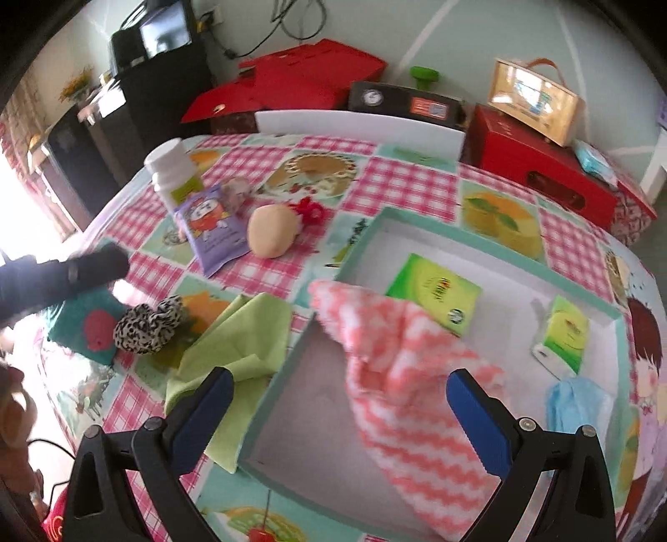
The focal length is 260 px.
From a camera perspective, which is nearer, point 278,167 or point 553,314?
point 553,314

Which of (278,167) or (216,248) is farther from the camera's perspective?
(278,167)

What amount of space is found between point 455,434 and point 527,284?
0.518 ft

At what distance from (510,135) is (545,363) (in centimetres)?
40.0

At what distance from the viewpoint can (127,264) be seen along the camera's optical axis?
98mm

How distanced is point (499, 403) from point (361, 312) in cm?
9.0

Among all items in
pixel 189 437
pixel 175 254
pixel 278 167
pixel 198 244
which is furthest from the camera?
pixel 278 167

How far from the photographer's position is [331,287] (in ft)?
0.51

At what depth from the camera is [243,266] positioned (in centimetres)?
23.1

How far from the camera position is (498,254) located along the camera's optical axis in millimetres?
195

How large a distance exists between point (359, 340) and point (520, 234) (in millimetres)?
240

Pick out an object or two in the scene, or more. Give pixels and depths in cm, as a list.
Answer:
- pink-and-white towel (400, 375): 13.4 cm
- teal-rimmed tray (266, 400): 13.8 cm

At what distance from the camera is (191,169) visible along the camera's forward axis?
24.2cm

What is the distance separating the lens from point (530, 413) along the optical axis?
0.14 m

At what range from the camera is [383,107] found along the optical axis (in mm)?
336

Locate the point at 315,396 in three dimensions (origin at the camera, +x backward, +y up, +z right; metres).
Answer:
(-0.162, -0.069, -0.015)

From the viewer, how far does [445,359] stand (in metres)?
0.14

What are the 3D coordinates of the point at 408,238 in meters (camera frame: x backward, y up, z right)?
(-0.231, 0.052, 0.067)
